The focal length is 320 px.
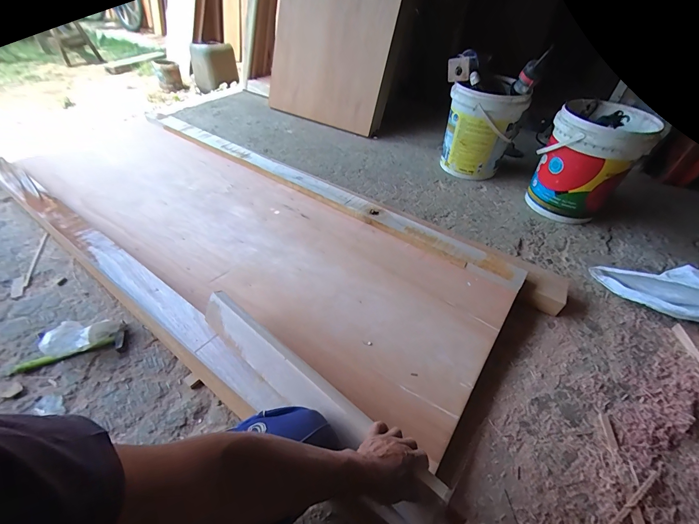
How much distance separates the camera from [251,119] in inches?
71.77

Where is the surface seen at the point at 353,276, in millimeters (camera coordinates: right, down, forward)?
(11, 42, 949)

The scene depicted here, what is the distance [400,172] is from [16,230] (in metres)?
1.458

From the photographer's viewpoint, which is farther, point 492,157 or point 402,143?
point 402,143

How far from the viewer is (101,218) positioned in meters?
1.060

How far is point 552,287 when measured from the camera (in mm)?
925

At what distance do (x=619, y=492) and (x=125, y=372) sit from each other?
1.070m

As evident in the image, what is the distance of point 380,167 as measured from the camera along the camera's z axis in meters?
1.529

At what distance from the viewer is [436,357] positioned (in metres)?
0.762

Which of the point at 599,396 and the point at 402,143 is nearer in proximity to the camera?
the point at 599,396

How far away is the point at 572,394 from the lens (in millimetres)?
760

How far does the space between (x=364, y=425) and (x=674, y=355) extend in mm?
865

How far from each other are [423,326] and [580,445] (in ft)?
1.308

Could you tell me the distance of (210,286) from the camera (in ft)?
2.919

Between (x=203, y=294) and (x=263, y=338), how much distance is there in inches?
12.89

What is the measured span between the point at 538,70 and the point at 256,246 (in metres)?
1.193

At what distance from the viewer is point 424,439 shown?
2.078ft

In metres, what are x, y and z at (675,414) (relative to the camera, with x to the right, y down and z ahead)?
(0.730, 0.342, 0.717)

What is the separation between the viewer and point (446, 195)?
138.1 centimetres

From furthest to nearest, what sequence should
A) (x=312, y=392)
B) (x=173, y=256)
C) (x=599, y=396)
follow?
1. (x=173, y=256)
2. (x=599, y=396)
3. (x=312, y=392)

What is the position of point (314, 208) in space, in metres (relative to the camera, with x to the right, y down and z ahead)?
(-0.128, -0.192, 1.157)

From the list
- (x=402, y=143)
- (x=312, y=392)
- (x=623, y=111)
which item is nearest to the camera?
(x=312, y=392)

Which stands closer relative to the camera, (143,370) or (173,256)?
(143,370)
